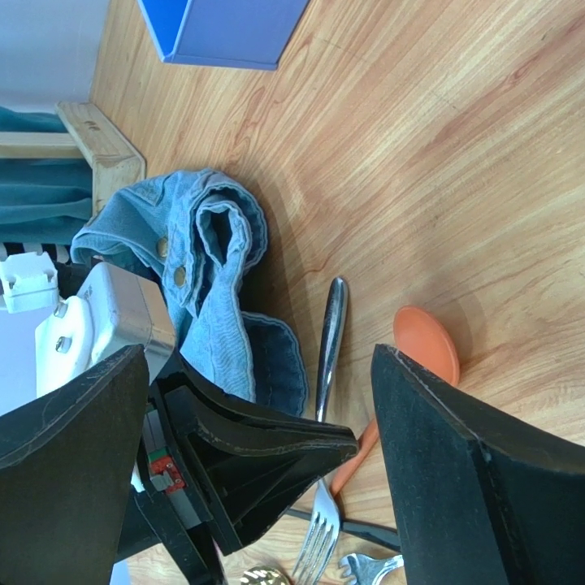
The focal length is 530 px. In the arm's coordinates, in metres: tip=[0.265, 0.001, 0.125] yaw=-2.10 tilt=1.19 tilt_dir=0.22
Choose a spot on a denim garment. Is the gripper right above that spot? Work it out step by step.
Denim garment: at (178, 226)
Spot straight below the gripper: (509, 313)
Error right in the picture ≈ -0.258 m
Error up in the picture ≈ 0.032 m
Picture right, in the arm's axes = (cos(yaw), sin(yaw)) = (cos(-2.10), sin(-2.10)) = (-0.505, -0.863)
Picture up, in the arm's axes = (-sin(yaw), cos(yaw)) = (0.863, -0.505)
Move = error right × picture right + error up × picture up = -0.258 × (-0.505, -0.863) + 0.032 × (0.863, -0.505) = (0.158, 0.206) m
New position = tip + move = (0.265, 0.001) + (0.158, 0.206) = (0.423, 0.207) m
Length of the move = √(0.158² + 0.206²) = 0.260 m
Lined up (within 0.02 m)? 0.260 ≥ 0.02, so no
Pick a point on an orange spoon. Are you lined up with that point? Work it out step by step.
Orange spoon: at (423, 340)
Spot straight below the gripper: (509, 313)
Error right in the picture ≈ -0.035 m
Error up in the picture ≈ -0.017 m
Picture right, in the arm's axes = (cos(yaw), sin(yaw)) = (cos(-2.10), sin(-2.10)) = (-0.505, -0.863)
Picture up, in the arm's axes = (-sin(yaw), cos(yaw)) = (0.863, -0.505)
Move = error right × picture right + error up × picture up = -0.035 × (-0.505, -0.863) + (-0.017) × (0.863, -0.505) = (0.003, 0.039) m
New position = tip + move = (0.265, 0.001) + (0.003, 0.039) = (0.268, 0.040) m
Length of the move = √(0.003² + 0.039²) = 0.039 m
Lined up (within 0.02 m)? 0.039 ≥ 0.02, so no
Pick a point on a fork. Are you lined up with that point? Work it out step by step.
Fork: at (322, 535)
Spot straight below the gripper: (509, 313)
Error right in the picture ≈ -0.126 m
Error up in the picture ≈ -0.166 m
Picture right, in the arm's axes = (cos(yaw), sin(yaw)) = (cos(-2.10), sin(-2.10)) = (-0.505, -0.863)
Picture up, in the arm's axes = (-sin(yaw), cos(yaw)) = (0.863, -0.505)
Move = error right × picture right + error up × picture up = -0.126 × (-0.505, -0.863) + (-0.166) × (0.863, -0.505) = (-0.080, 0.193) m
New position = tip + move = (0.265, 0.001) + (-0.080, 0.193) = (0.185, 0.194) m
Length of the move = √((-0.080)² + 0.193²) = 0.209 m
Lined up (within 0.02 m)? 0.209 ≥ 0.02, so no
